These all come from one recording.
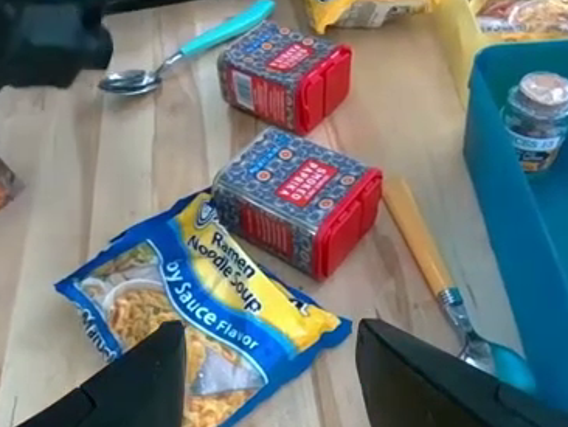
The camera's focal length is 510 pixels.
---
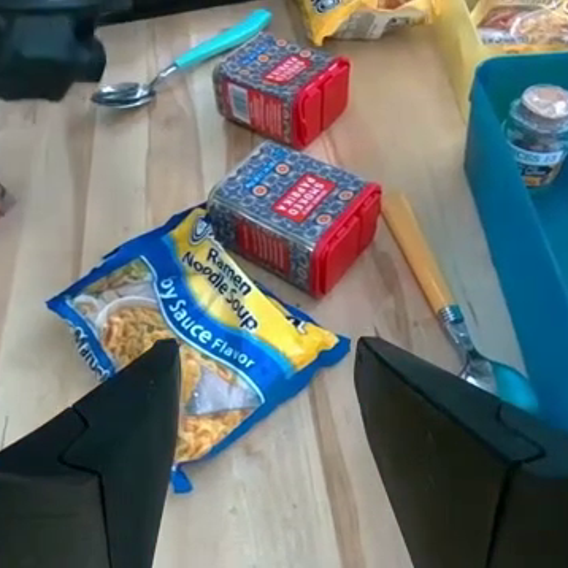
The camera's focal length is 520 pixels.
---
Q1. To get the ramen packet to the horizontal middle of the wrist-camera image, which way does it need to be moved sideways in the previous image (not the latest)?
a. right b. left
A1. a

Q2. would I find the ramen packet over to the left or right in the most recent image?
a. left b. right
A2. a

